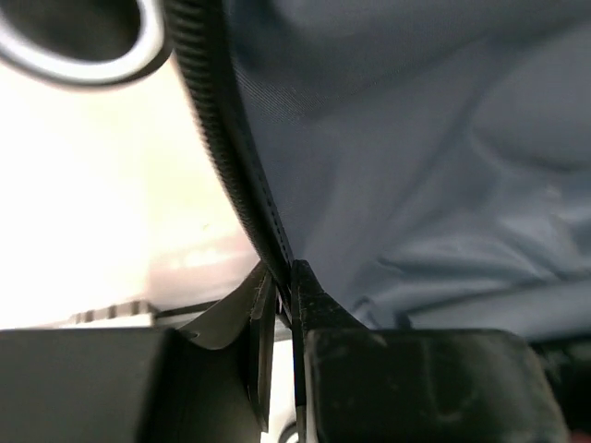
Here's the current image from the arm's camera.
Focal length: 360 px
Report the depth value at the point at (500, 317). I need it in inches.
about 14.0in
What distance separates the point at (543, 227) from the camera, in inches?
about 14.1in
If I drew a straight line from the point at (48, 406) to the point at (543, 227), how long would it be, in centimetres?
about 42.2cm
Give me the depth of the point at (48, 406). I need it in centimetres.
about 3.0cm
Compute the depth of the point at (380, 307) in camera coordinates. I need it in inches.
about 15.2in
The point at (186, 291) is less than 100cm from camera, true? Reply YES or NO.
YES
